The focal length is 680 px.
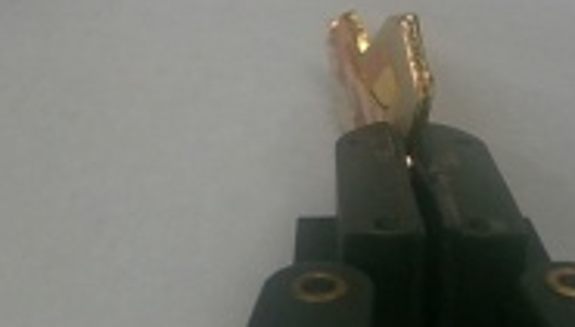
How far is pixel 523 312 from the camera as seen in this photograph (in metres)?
0.07

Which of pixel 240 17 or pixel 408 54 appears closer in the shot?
pixel 408 54

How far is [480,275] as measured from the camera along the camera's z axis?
0.07 metres

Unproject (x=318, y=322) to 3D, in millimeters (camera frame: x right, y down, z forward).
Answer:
(3, 15, 65)

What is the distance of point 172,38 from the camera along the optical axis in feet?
0.47

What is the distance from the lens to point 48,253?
12.1cm

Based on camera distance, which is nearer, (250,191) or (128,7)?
(250,191)

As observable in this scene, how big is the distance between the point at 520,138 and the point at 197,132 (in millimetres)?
59

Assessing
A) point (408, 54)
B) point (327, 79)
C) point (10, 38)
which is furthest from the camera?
point (10, 38)

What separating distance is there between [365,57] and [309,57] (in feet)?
0.06

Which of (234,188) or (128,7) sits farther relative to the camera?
(128,7)

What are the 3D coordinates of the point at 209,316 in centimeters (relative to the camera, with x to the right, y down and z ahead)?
(-1.2, 2.4, 10.9)

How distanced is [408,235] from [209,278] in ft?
0.16

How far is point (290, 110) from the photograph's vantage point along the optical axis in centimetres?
12.8

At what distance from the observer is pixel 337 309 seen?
0.218 ft

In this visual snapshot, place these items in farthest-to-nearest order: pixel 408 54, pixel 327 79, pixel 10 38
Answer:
pixel 10 38, pixel 327 79, pixel 408 54

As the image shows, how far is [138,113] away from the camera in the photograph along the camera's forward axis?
5.27 inches

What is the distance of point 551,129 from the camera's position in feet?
0.38

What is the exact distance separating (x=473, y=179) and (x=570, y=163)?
3.8 cm

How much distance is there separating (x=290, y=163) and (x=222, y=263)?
22mm

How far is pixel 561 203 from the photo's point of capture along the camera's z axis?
0.11m

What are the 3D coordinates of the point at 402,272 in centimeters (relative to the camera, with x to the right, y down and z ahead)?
(1.3, 1.2, 7.5)

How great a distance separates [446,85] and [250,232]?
1.78 inches
